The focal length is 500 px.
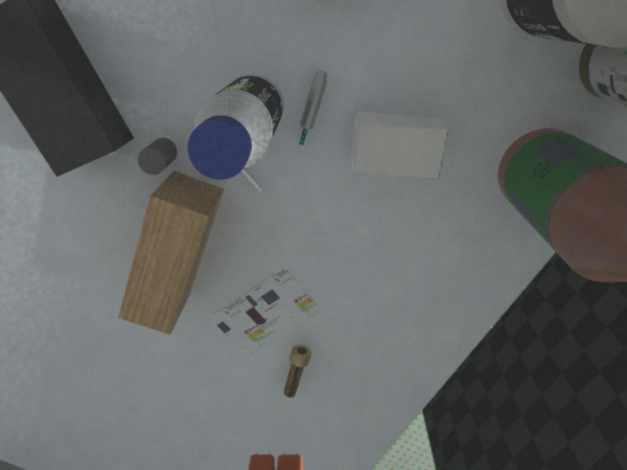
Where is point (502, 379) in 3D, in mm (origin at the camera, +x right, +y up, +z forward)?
(315, -242, 839)

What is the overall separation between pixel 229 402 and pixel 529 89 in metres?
0.380

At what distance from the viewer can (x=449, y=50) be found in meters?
0.351

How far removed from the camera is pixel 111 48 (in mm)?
357

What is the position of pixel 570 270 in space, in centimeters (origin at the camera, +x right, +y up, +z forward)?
(41.5, -5.8, 81.1)

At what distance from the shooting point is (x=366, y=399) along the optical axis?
18.96 inches

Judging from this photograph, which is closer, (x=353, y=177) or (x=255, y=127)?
(x=255, y=127)

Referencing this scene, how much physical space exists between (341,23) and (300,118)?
0.071 meters

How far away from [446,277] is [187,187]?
22.4 centimetres

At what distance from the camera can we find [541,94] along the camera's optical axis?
0.362 m

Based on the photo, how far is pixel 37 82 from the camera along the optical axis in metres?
0.331

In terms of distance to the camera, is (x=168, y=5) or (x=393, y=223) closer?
(x=168, y=5)

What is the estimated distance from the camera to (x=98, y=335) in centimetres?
46.0

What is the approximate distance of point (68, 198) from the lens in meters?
0.405

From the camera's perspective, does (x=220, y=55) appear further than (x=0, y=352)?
No

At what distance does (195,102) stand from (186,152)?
39 mm

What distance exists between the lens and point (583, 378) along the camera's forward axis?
68.6 cm
